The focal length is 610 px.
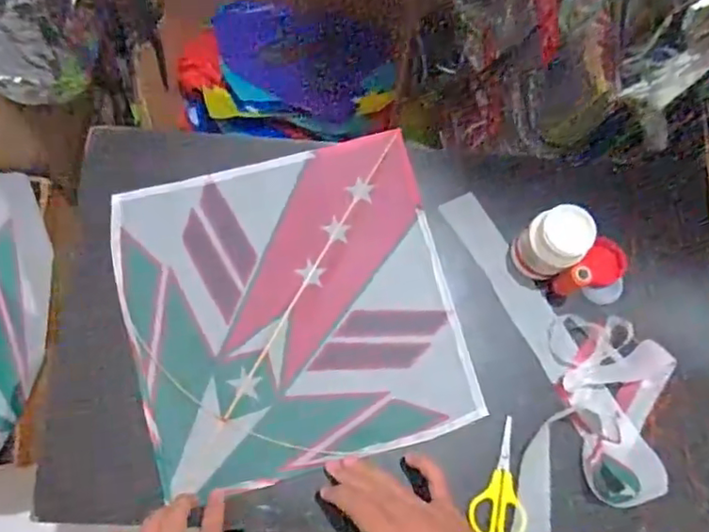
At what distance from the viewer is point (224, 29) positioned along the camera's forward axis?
4.387ft

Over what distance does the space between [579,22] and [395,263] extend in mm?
434

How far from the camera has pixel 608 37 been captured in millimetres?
783

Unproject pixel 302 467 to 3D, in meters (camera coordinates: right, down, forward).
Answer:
(-0.050, 0.192, 0.580)

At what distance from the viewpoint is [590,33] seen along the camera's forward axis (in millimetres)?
807

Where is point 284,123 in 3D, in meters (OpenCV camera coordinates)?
(-0.155, -0.314, 1.360)

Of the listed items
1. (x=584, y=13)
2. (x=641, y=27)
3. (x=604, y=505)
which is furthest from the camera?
(x=584, y=13)

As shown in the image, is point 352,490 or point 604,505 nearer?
point 352,490

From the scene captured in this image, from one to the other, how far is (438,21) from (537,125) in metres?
0.45

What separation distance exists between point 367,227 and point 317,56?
0.82 m

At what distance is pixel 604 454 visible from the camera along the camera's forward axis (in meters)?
0.60

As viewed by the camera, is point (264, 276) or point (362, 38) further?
point (362, 38)

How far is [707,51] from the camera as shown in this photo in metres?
0.71

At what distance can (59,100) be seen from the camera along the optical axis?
764 mm

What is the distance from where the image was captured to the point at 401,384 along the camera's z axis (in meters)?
0.62

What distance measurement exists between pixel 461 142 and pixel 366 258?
0.71 meters

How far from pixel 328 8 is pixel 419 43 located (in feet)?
0.86

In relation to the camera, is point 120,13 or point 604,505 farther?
point 120,13

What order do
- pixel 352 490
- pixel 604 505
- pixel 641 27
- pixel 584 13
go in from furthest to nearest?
pixel 584 13, pixel 641 27, pixel 604 505, pixel 352 490

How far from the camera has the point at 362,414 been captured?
59.6 centimetres

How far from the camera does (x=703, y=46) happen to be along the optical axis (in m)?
0.71

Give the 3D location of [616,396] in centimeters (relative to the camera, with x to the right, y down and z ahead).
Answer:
(26.3, 13.2, 62.7)

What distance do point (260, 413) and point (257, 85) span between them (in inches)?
36.42
